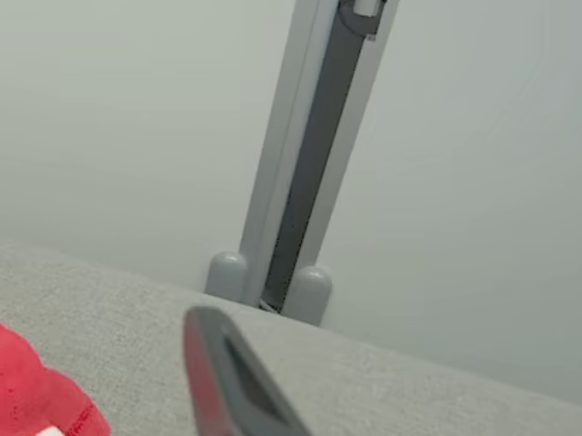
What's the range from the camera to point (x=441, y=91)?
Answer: 67.0 centimeters
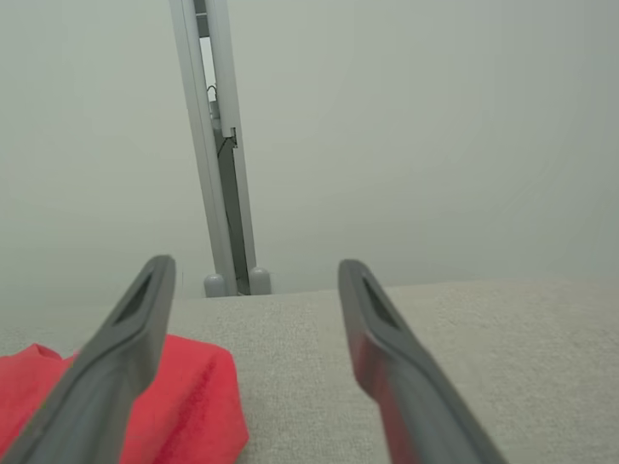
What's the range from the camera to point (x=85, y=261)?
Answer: 71.6 centimeters
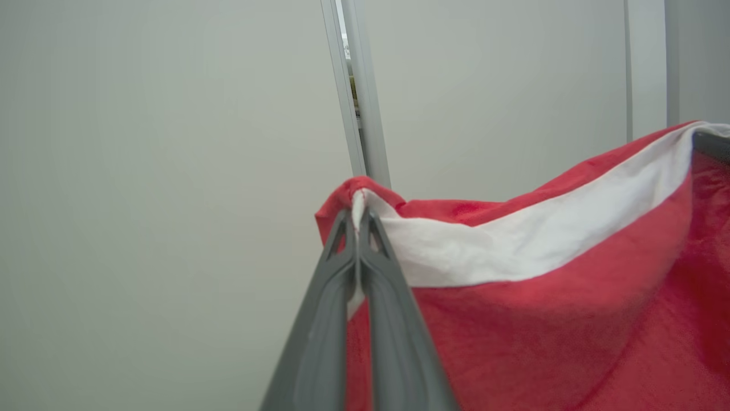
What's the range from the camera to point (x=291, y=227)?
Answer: 48.7 centimeters
